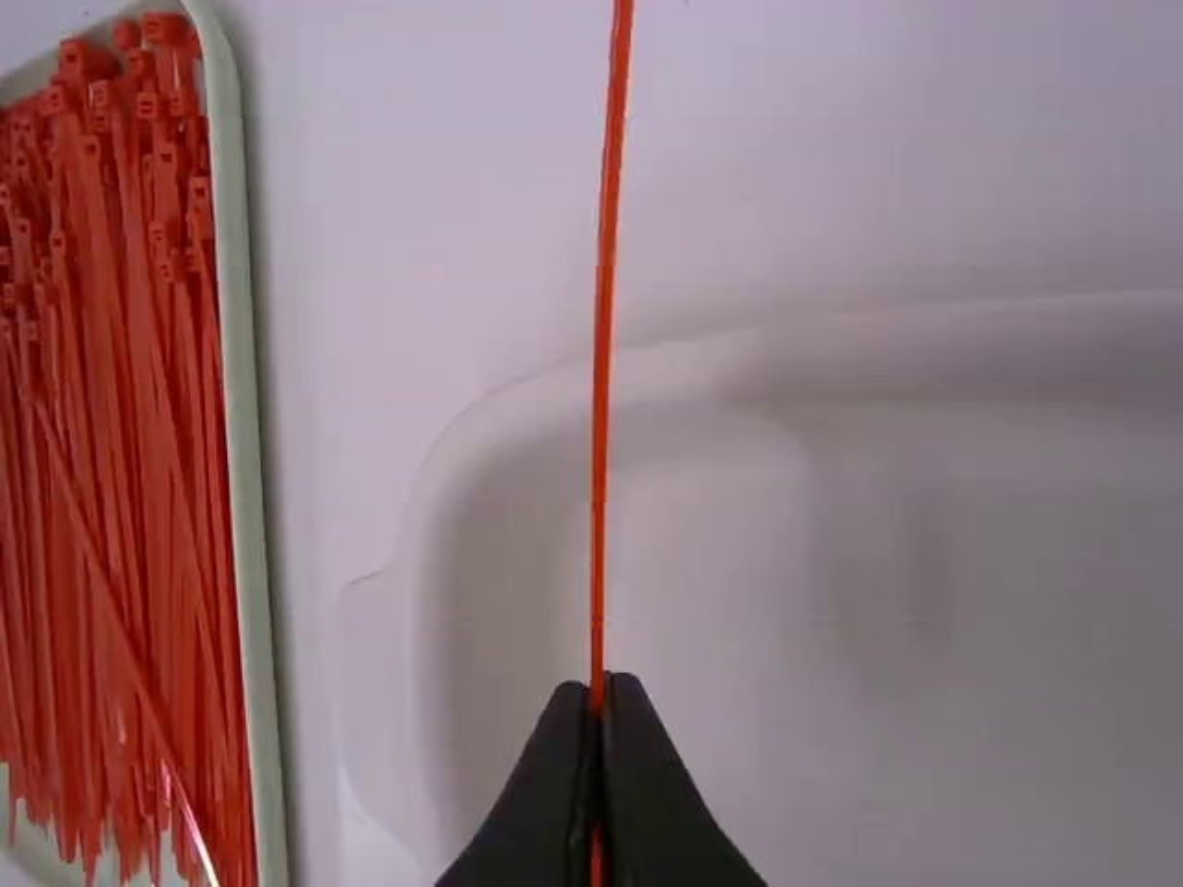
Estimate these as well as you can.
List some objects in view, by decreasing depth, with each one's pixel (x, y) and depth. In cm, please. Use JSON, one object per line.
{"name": "white plastic tray", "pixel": [36, 856], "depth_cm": 37.5}
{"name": "white plastic tray", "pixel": [897, 592], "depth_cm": 13.6}

